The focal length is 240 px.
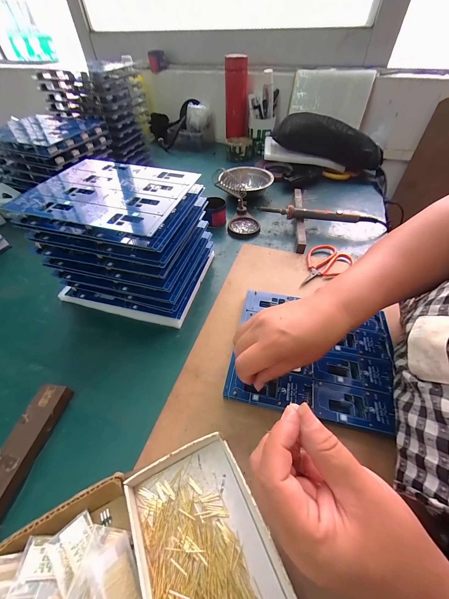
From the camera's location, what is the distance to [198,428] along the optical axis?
252 millimetres

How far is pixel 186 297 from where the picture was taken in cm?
36.4

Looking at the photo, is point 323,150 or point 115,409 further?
point 323,150

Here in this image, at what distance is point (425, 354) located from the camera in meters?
0.193

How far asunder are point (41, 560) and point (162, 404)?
13.9 cm

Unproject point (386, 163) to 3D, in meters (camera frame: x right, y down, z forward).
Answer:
(0.476, -0.401, 0.702)

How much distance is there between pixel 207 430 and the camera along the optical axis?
0.251 m

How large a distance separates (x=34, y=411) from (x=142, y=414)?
11.3 cm

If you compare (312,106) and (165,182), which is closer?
(165,182)

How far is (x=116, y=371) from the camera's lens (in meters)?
0.300

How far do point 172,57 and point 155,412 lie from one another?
0.968m

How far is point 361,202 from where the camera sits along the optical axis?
22.00 inches

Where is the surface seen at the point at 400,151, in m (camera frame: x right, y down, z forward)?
(0.496, -0.416, 0.673)

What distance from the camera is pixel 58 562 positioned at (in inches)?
7.08

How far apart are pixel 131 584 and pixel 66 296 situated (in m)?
0.341

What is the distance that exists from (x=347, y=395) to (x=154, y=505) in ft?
0.711

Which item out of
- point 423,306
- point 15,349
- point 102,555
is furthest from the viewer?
point 15,349

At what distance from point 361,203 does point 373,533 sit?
60.7 cm

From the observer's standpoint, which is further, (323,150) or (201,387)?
(323,150)

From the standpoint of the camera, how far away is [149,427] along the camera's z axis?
10.17 inches

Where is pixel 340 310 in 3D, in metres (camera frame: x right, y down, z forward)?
(0.109, 0.011, 0.226)

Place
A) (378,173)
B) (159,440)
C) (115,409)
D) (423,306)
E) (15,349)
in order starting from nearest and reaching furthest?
1. (423,306)
2. (159,440)
3. (115,409)
4. (15,349)
5. (378,173)

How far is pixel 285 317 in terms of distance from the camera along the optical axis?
228 millimetres
